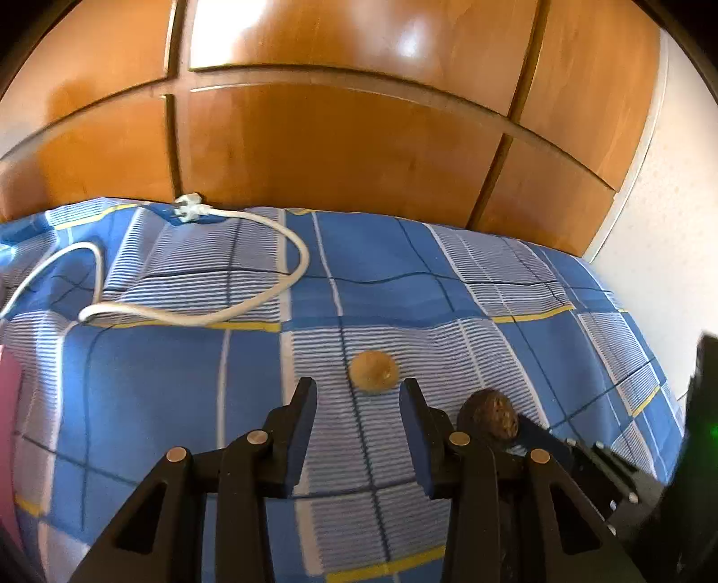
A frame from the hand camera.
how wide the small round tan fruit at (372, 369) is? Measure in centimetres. 2.8 centimeters
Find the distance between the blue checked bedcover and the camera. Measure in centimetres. 21.3 centimeters
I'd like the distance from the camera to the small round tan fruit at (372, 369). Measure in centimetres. 15.0 centimeters
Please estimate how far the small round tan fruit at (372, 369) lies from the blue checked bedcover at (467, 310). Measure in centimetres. 10.8 centimeters
